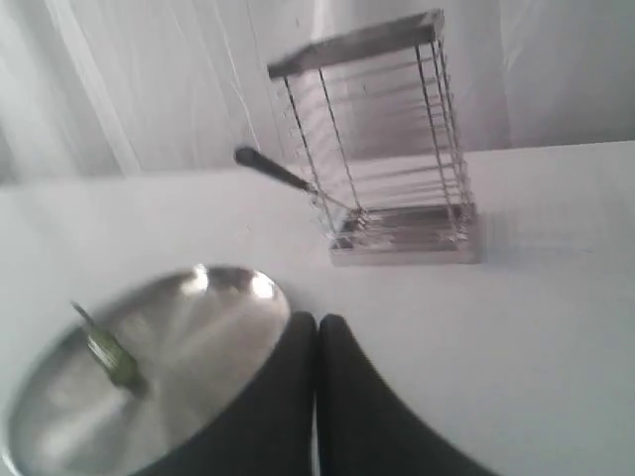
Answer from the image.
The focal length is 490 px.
What is the distance between the camera and the spot at (220, 46), in m? Answer: 0.840
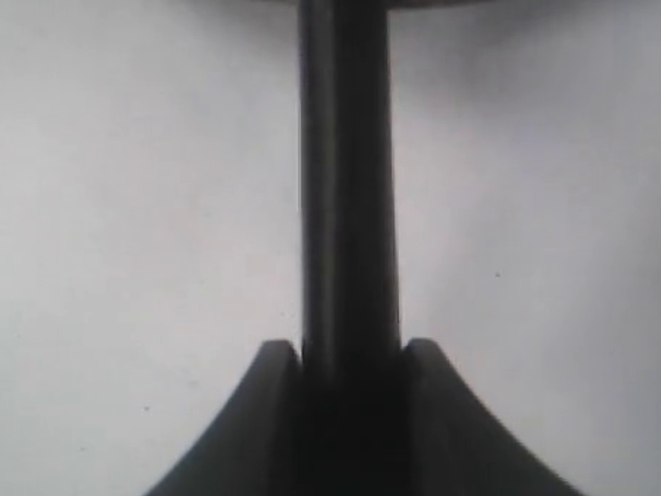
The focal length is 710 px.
What is the distance between the camera and the black knife located at (347, 191), in m? Answer: 0.105
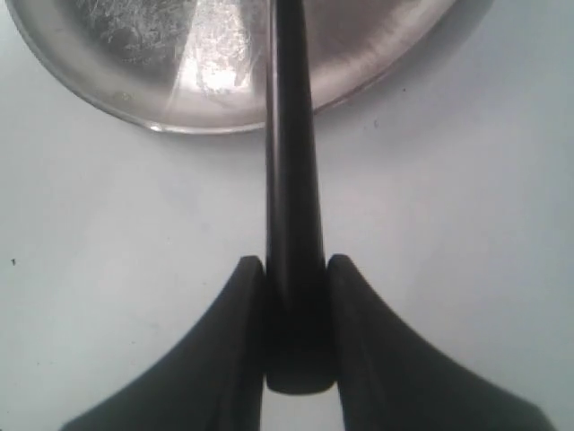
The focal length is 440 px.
What is the distance between the camera and the black knife located at (289, 171), in m? Answer: 0.125
